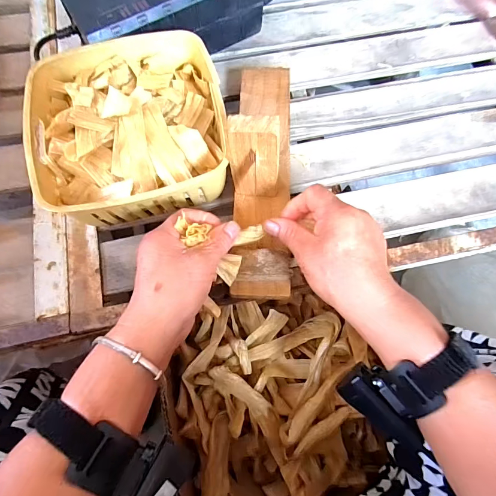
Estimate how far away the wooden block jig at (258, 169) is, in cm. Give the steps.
Edges: (258, 68), (258, 299)
True size ≈ 22.4 cm
Size in pixels = 299 − 68 = 231 px
Focal length ≈ 340 px
Depth = focal length × true size ÷ size in pixels = 340 × 22.4 ÷ 231 = 33.0 cm
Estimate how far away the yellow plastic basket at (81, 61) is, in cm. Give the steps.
Edges: (23, 128), (224, 128)
True size ≈ 21.2 cm
Size in pixels = 224 − 23 = 201 px
Depth = focal length × true size ÷ size in pixels = 340 × 21.2 ÷ 201 = 35.9 cm
